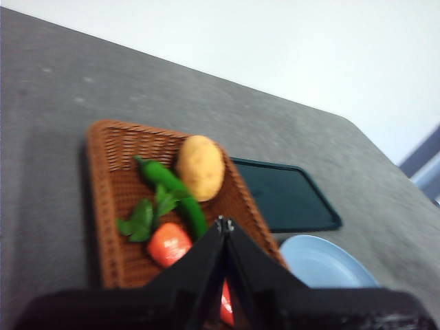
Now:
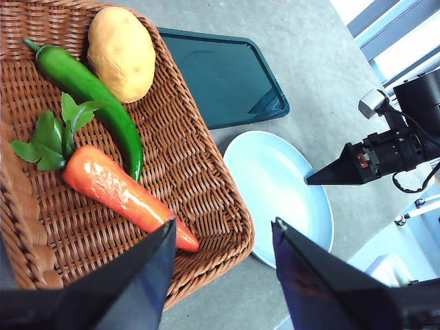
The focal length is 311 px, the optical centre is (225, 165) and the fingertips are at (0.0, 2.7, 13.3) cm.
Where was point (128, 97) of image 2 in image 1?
[201, 195]
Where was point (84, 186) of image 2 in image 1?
[161, 255]
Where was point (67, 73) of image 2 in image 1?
[159, 177]
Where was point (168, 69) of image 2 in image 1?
[233, 177]
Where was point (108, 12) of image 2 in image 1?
[194, 137]
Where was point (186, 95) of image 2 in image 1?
[246, 195]
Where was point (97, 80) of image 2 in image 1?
[180, 182]
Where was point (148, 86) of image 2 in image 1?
[217, 188]
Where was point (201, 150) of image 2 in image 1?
[258, 238]
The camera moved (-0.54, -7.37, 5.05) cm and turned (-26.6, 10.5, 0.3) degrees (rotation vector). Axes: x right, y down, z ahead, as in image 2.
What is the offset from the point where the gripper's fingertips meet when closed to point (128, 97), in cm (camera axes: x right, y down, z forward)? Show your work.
In image 1: (201, 195)
Lens distortion: small
With the camera's turn undone = (201, 195) rotated by (26.6, -10.5, -0.3) degrees = (137, 43)
Disparity in y = 43 - 97 = -54 px
Pixels from centre = 43 - 165 = -122 px
Depth = (focal length * move down - pixels from centre * move ahead) / disparity = (311 * (-7.37) - (-122) * 5.05) / (-54) = (-2292.07 - (-616.1)) / (-54) = -1675.97 / (-54) = 31.0 cm
Right of the camera = (x - centre x) * depth / focal length = (128 - 225) * 31.0 / 311 = -9.7 cm
Down from the camera = (y - centre y) * depth / focal length = (97 - 165) * 31.0 / 311 = -6.8 cm
Offset = (right, down, depth) - fingertips = (-9.7, -6.8, 31.0) - (0.0, 2.7, 13.3) = (-9.7, -9.5, 17.7) cm
Would the fingertips close on that exact spot? no
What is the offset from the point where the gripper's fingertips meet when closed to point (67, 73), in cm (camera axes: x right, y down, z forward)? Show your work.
In image 1: (159, 177)
Lens distortion: small
With the camera's turn undone = (159, 177) rotated by (26.6, -10.5, -0.3) degrees = (85, 20)
Disparity in y = 20 - 73 = -53 px
Pixels from centre = 20 - 165 = -145 px
Depth = (focal length * move down - pixels from centre * move ahead) / disparity = (311 * (-7.37) - (-145) * 5.05) / (-53) = (-2292.07 - (-732.25)) / (-53) = -1559.82 / (-53) = 29.4 cm
Right of the camera ~ -14.8 cm
Down from the camera ~ -8.6 cm
Offset = (right, down, depth) - fingertips = (-14.8, -8.6, 29.4) - (0.0, 2.7, 13.3) = (-14.8, -11.3, 16.1) cm
Would the fingertips close on that exact spot? no
